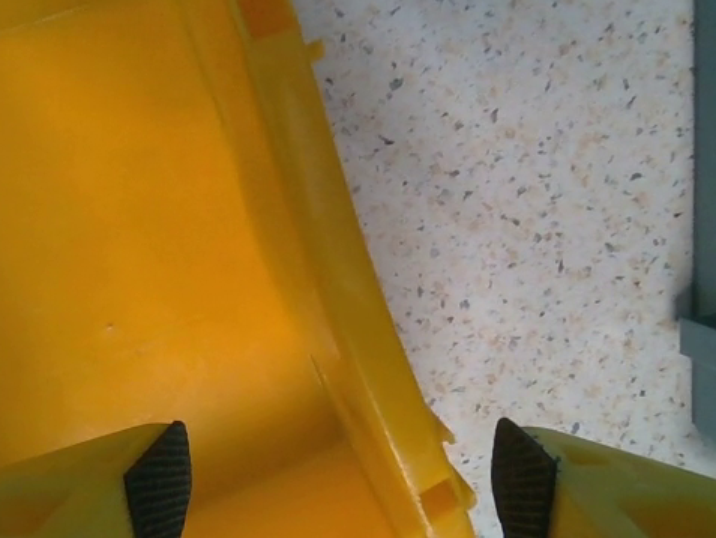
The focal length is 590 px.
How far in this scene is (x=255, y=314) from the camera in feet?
0.560

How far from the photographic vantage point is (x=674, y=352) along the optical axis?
8.74 inches

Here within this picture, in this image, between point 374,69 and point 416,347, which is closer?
point 374,69

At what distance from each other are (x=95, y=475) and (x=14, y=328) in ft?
0.336

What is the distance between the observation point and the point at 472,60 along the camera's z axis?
0.175 metres

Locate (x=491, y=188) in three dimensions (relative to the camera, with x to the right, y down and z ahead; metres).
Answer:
(0.042, -0.026, 0.186)

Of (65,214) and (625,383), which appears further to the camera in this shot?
(625,383)

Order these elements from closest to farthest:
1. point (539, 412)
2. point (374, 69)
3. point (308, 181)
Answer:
point (308, 181) < point (374, 69) < point (539, 412)

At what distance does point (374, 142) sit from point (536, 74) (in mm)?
57

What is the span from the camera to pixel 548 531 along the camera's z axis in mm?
74

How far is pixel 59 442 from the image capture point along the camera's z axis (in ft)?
0.533

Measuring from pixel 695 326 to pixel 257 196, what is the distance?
15.9 cm

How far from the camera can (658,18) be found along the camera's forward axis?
19.0 cm

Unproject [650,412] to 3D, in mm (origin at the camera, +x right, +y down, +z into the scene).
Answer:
(110, 54, 225)

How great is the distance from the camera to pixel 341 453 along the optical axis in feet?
0.590

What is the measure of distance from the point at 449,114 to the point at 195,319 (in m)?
0.097

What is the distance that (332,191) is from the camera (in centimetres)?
10.5

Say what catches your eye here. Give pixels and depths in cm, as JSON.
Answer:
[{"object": "yellow-orange plastic bin", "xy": [50, 181], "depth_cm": 14.8}]
